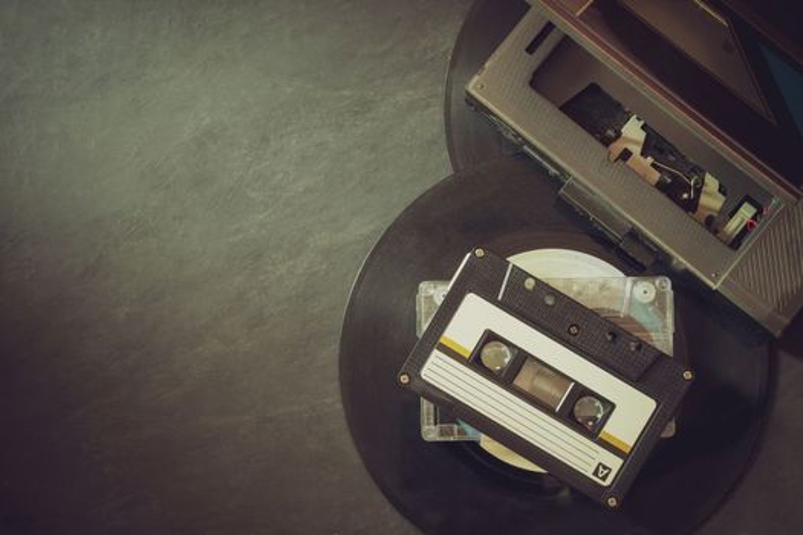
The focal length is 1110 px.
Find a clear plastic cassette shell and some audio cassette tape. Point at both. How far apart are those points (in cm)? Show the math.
Clear plastic cassette shell: at (594, 295), depth ≈ 45.6 cm
Audio cassette tape: at (546, 378), depth ≈ 43.7 cm
Offset in the image plane ≈ 3.9 cm
Depth offset = 45.6 - 43.7 = 1.9 cm
Straight-line distance = √(offset in the image plane² + depth offset²) = √(3.9² + 1.9²) = 4.3 cm
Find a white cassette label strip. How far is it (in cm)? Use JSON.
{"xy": [559, 361], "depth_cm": 43.3}
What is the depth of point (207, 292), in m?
0.546
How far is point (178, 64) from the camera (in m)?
0.551
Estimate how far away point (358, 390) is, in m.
0.471
